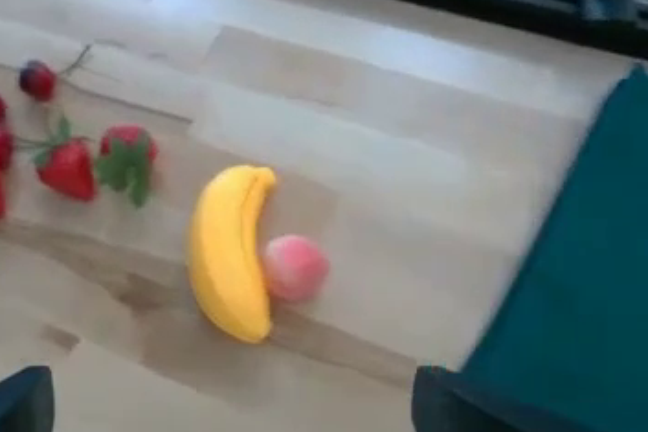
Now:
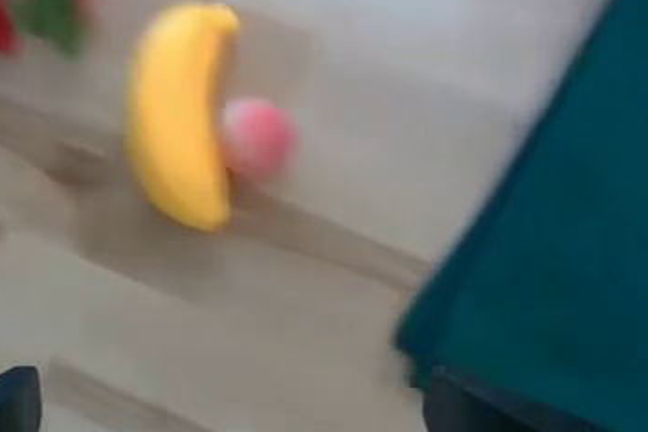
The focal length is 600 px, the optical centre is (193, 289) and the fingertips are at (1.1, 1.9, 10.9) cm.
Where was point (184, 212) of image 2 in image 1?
[234, 326]
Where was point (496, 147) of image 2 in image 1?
[495, 277]
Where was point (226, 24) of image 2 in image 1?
[268, 180]
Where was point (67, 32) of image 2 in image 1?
[138, 186]
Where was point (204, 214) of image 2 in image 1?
[251, 328]
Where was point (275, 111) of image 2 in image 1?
[310, 246]
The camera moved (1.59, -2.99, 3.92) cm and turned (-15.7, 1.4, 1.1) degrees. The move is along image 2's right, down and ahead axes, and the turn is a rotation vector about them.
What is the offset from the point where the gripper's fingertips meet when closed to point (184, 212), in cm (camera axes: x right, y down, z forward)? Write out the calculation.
Same point in image 1: (234, 326)
Lens distortion: small
Corrected for the turn = (234, 326) rotated by (15.7, -1.4, -1.1) degrees = (219, 159)
Disparity in y = 159 - 212 = -53 px
Pixels from centre = 159 - 289 = -130 px
Depth = (focal length * move down - pixels from centre * move ahead) / disparity = (600 * (-2.99) - (-130) * 3.92) / (-53) = (-1794 - (-509.6)) / (-53) = -1284.4 / (-53) = 24.2 cm
Right of the camera = (x - centre x) * depth / focal length = (184 - 193) * 24.2 / 600 = -0.4 cm
Down from the camera = (y - centre y) * depth / focal length = (212 - 289) * 24.2 / 600 = -3.1 cm
Offset = (right, down, depth) - fingertips = (-0.4, -3.1, 24.2) - (1.1, 1.9, 10.9) = (-1.5, -5.0, 13.3) cm
Between the fingers? no
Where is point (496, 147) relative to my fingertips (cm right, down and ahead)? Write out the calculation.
Same point in image 1: (495, 277)
Lens distortion: small
Corrected for the turn = (495, 277) rotated by (15.7, -1.4, -1.1) degrees = (488, 103)
Disparity in y = 103 - 147 = -44 px
Pixels from centre = 103 - 289 = -186 px
Depth = (focal length * move down - pixels from centre * move ahead) / disparity = (600 * (-2.99) - (-186) * 3.92) / (-44) = (-1794 - (-729.12)) / (-44) = -1064.88 / (-44) = 24.2 cm
Right of the camera = (x - centre x) * depth / focal length = (496 - 193) * 24.2 / 600 = 12.2 cm
Down from the camera = (y - centre y) * depth / focal length = (147 - 289) * 24.2 / 600 = -5.7 cm
Offset = (right, down, depth) - fingertips = (12.2, -5.7, 24.2) - (1.1, 1.9, 10.9) = (11.1, -7.6, 13.3) cm
Between the fingers? no
